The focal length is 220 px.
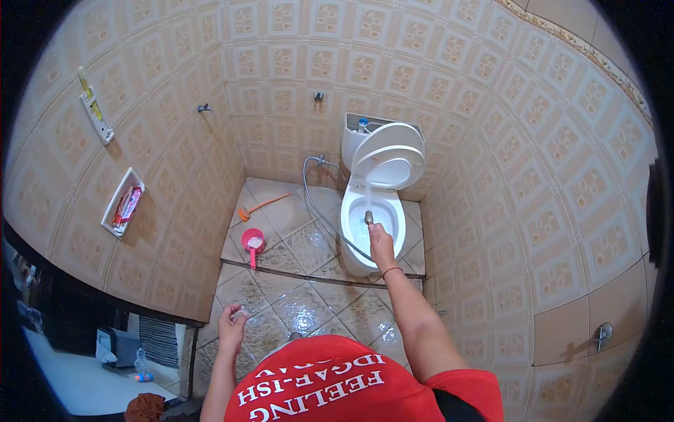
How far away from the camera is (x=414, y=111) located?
104.6cm

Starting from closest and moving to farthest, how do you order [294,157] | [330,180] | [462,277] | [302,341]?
1. [302,341]
2. [462,277]
3. [294,157]
4. [330,180]

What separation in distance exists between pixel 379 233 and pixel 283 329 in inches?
39.27

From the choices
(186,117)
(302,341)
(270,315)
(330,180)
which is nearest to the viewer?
(302,341)

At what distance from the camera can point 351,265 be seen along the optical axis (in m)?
1.171

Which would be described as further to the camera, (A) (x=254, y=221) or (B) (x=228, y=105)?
(A) (x=254, y=221)

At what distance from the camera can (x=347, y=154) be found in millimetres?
1069

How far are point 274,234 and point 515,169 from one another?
147.3cm

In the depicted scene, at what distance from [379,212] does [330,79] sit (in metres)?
0.777

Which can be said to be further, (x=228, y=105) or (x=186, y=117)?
(x=228, y=105)

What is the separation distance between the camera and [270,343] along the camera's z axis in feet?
3.587

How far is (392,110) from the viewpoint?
3.503 feet

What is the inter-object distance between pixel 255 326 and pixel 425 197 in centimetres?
154.8

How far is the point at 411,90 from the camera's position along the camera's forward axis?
93.6cm

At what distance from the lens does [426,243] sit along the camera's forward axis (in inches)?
58.80

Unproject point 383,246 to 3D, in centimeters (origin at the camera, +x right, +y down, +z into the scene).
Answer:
(13.4, 9.0, 55.7)

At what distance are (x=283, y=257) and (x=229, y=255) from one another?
0.384 m

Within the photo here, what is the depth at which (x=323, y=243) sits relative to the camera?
1.470m

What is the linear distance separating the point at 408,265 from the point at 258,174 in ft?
4.434

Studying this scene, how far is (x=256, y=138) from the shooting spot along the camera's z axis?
4.474 ft

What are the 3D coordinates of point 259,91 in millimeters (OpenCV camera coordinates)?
(-423, -688, 1042)

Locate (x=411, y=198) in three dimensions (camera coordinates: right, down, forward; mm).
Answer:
(673, -124, 1763)

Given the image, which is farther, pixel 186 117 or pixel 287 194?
pixel 287 194
